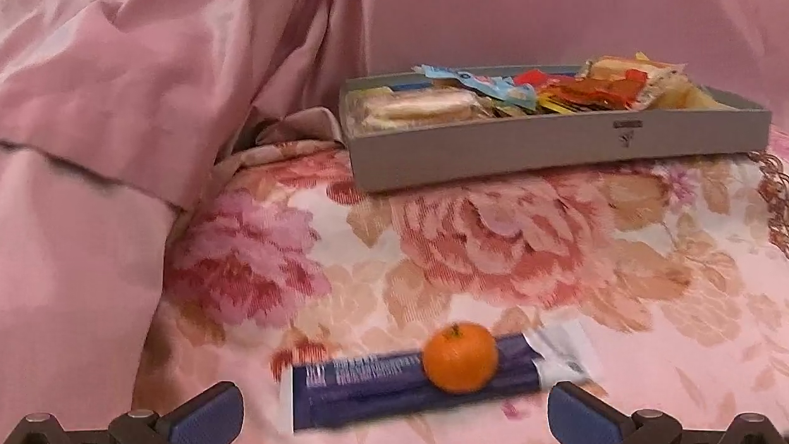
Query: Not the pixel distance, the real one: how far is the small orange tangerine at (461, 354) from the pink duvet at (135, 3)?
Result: 39.1 centimetres
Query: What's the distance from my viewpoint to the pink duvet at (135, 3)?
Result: 32.0 centimetres
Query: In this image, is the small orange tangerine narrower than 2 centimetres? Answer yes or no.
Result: No
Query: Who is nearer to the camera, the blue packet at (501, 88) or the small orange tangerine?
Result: The small orange tangerine
